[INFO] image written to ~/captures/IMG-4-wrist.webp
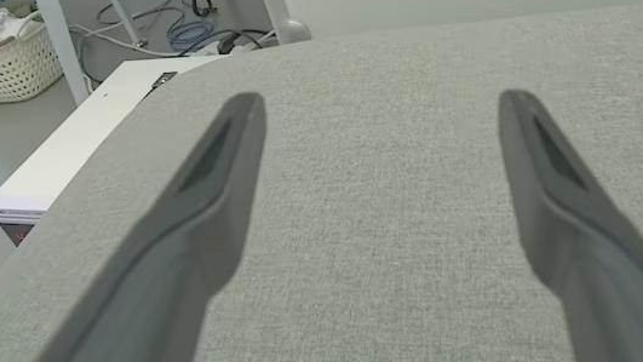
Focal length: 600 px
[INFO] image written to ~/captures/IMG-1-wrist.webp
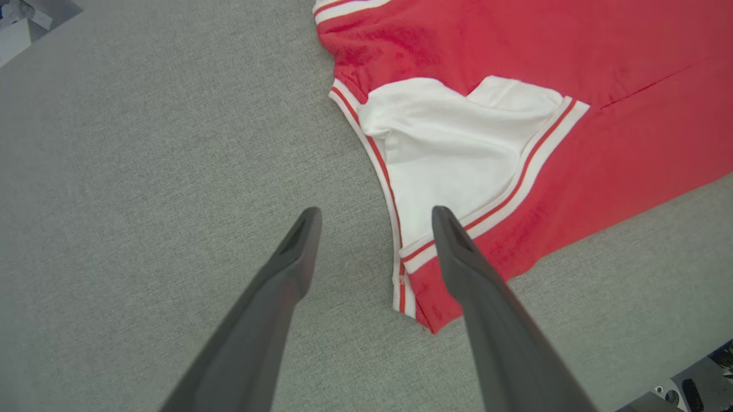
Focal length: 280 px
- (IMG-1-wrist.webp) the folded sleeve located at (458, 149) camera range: 186 mm
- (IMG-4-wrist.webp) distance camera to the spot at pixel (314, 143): 376 mm
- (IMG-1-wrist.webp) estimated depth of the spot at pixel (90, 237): 203 mm
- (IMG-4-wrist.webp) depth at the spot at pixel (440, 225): 297 mm
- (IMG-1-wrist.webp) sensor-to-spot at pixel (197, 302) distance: 196 mm
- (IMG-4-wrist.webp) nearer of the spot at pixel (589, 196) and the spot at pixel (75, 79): The spot at pixel (589, 196)
